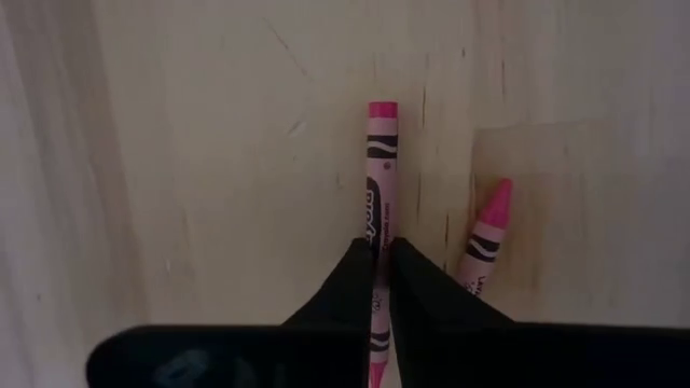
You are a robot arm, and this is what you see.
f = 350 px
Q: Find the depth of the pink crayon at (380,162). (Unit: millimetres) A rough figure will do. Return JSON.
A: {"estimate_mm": 95}
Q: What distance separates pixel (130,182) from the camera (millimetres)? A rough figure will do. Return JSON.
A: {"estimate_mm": 104}
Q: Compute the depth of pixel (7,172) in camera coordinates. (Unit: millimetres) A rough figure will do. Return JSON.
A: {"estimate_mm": 106}
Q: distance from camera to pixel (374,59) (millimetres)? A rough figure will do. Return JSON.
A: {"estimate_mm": 93}
